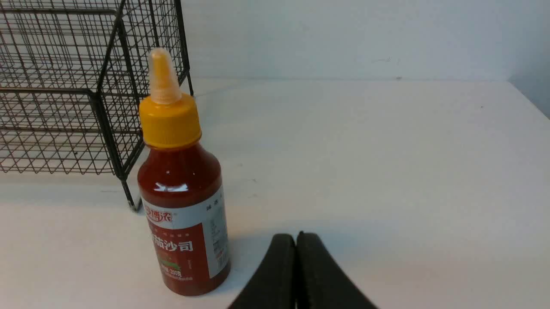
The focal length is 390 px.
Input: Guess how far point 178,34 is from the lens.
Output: 21.3 inches
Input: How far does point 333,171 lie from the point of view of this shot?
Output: 16.5 inches
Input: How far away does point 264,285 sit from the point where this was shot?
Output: 3.4 inches
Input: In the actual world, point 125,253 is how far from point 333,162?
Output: 9.0 inches
